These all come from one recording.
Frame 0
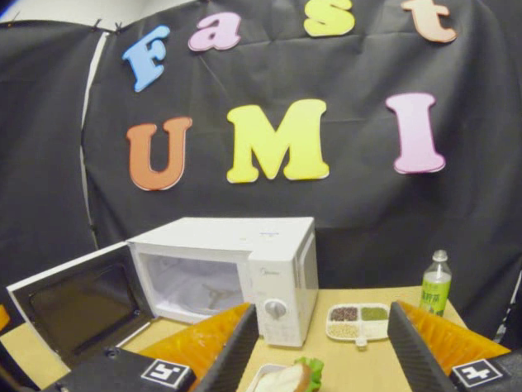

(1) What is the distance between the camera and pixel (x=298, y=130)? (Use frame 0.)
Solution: around 86.9 centimeters
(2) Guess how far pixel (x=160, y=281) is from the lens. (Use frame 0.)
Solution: around 64.5 centimeters
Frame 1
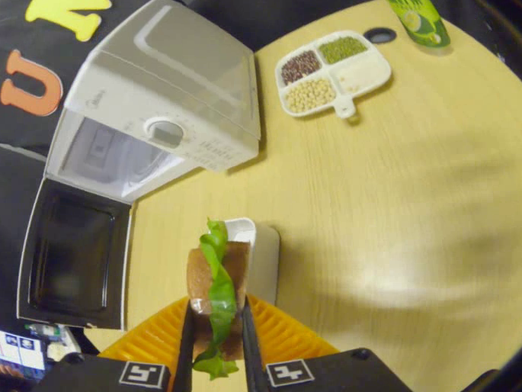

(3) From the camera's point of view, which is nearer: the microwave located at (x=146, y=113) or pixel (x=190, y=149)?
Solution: the microwave located at (x=146, y=113)
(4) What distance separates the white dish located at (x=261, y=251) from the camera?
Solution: around 22.6 centimeters
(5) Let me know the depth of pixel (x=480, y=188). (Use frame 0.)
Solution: around 63.8 centimeters
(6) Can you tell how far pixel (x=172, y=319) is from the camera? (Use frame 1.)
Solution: around 10.5 centimeters
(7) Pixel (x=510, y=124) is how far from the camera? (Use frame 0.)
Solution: around 55.4 centimeters
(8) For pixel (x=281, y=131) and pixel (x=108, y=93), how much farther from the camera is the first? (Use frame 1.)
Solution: around 14.4 centimeters
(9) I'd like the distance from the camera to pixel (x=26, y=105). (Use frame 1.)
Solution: around 49.5 centimeters
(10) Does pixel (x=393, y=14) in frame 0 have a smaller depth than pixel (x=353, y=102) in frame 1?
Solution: no
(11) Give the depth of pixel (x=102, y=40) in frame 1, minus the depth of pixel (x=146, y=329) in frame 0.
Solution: -15.2 centimeters
